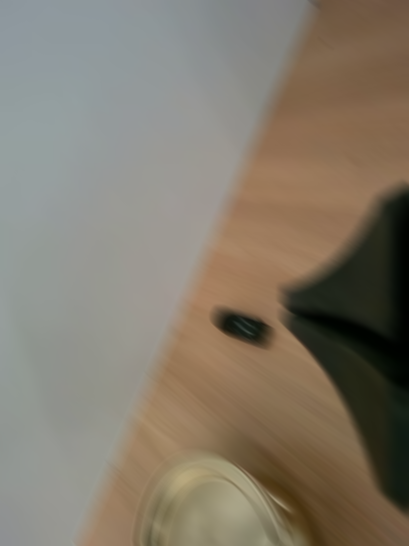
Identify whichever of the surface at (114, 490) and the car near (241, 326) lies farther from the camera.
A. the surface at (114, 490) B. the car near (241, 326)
A
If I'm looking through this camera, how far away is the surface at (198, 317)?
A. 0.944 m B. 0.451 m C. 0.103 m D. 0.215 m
B
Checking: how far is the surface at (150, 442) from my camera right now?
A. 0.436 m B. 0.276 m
A
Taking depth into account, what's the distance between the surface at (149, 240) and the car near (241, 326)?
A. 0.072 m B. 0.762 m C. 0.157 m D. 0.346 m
C
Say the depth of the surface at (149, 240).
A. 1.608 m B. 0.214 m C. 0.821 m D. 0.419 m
D
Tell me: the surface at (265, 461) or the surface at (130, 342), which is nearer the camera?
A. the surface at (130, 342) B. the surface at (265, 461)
B
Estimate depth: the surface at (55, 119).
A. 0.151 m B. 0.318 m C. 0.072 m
B
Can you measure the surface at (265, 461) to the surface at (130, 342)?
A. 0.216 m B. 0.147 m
A
